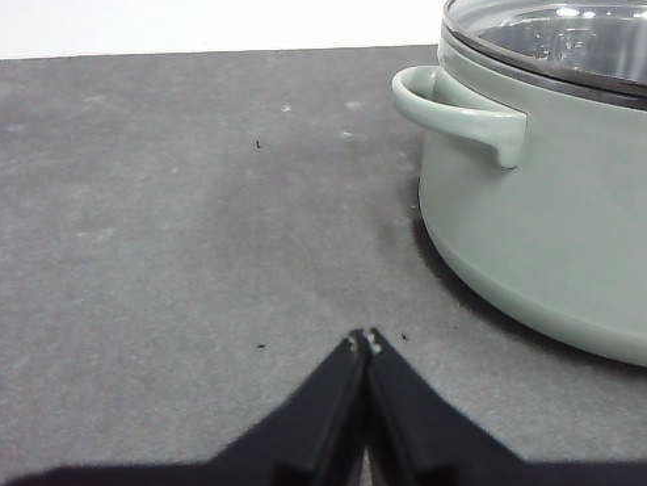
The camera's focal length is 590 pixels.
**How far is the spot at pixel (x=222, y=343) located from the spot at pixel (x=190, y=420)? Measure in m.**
0.049 metres or so.

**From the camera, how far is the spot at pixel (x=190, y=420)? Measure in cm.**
Close to 26.7 centimetres.

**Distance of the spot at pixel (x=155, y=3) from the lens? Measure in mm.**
Around 718 millimetres.

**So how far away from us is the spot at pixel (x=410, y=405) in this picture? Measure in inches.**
Maybe 3.7 inches.

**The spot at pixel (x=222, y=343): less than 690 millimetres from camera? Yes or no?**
yes

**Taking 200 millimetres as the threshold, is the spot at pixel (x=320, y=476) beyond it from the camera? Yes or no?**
no

